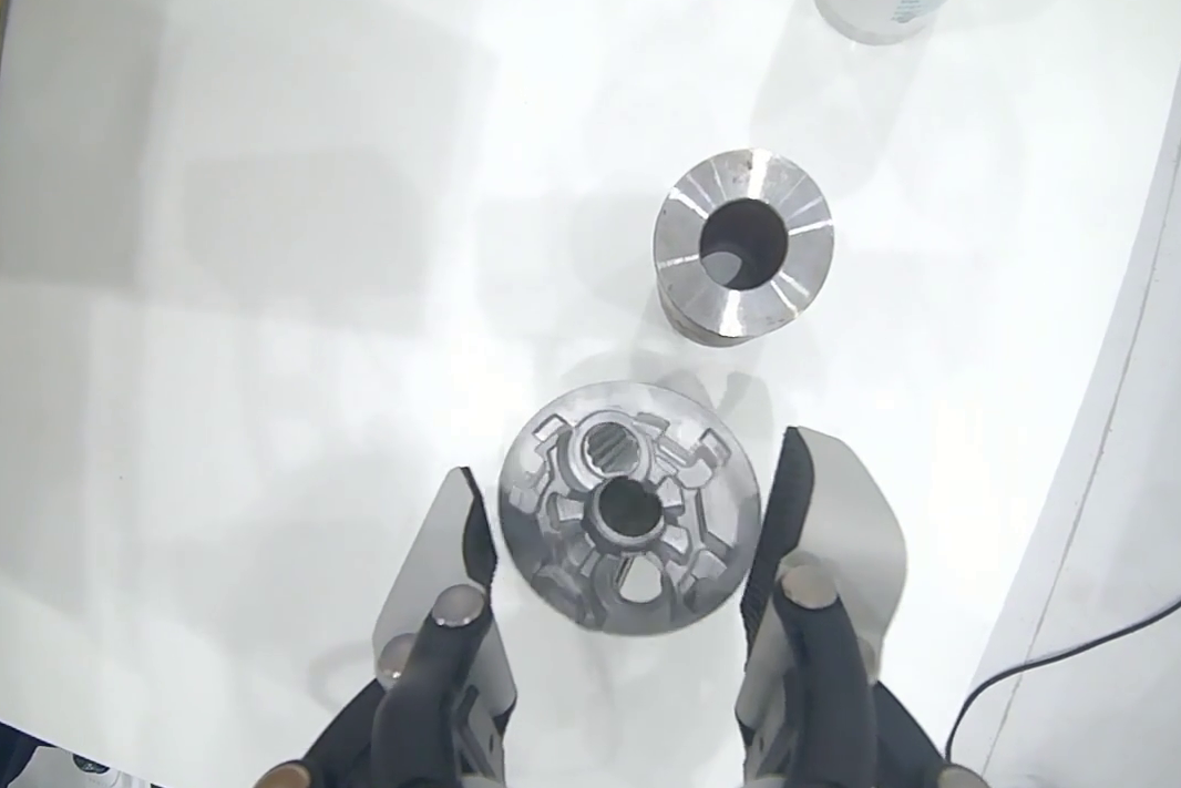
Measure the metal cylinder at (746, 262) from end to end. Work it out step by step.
Actual span ≈ 3.8 cm
Edge pixels: (728, 152), (758, 335)
Apparent span = √((758 - 728)² + (335 - 152)²) = 185 px
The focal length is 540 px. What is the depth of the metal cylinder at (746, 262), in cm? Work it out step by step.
Distance from the camera = focal length × actual span / apparent span = 540 × 3.8 / 185 = 11.1 cm
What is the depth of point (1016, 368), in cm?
15.4
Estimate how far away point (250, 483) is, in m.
0.180
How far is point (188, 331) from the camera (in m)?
0.171
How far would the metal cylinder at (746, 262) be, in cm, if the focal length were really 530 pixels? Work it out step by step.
Distance from the camera = focal length × actual span / apparent span = 530 × 3.8 / 185 = 10.9 cm
